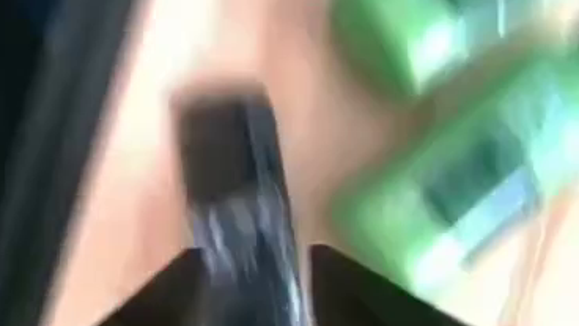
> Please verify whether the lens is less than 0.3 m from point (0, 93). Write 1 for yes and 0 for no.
1
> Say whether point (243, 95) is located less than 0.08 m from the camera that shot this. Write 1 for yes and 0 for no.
0
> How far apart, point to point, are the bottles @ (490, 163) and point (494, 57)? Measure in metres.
0.047 m
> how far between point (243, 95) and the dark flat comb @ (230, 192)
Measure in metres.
0.039 m
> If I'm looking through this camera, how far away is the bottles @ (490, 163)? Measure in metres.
0.144 m
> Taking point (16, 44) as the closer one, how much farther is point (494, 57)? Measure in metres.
0.026 m
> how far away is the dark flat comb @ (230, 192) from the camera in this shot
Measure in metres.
0.129 m
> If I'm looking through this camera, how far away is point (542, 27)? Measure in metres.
0.182 m
